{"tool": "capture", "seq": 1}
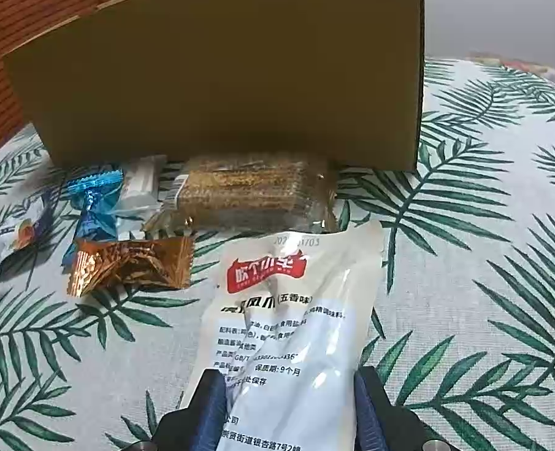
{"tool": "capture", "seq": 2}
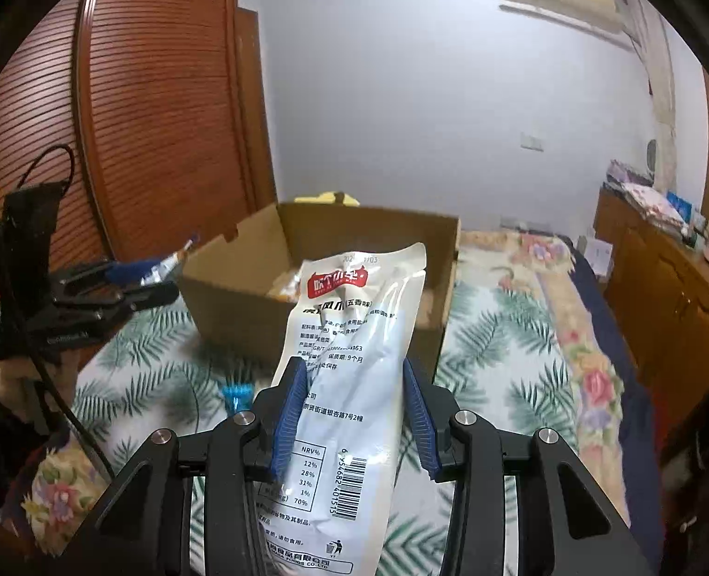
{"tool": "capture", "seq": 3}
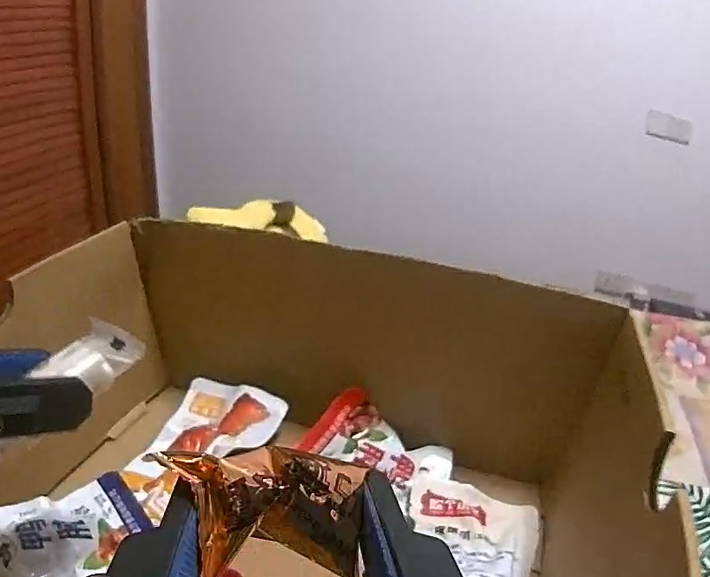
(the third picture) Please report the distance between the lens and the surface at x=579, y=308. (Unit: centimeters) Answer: around 25.9 centimetres
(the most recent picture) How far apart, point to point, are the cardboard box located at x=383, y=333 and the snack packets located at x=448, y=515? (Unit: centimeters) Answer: around 10.7 centimetres
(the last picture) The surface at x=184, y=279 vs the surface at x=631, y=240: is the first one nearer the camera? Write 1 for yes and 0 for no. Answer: 1
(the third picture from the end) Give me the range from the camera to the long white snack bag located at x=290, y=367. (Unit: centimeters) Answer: around 10.9 centimetres
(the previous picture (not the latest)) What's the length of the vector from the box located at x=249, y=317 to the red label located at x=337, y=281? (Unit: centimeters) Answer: around 15.8 centimetres
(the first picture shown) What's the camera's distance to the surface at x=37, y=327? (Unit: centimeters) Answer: around 17.1 centimetres
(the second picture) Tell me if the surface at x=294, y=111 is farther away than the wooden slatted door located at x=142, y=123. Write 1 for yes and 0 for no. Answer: 1
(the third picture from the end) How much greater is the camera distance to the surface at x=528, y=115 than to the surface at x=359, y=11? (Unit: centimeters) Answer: around 10.6 centimetres
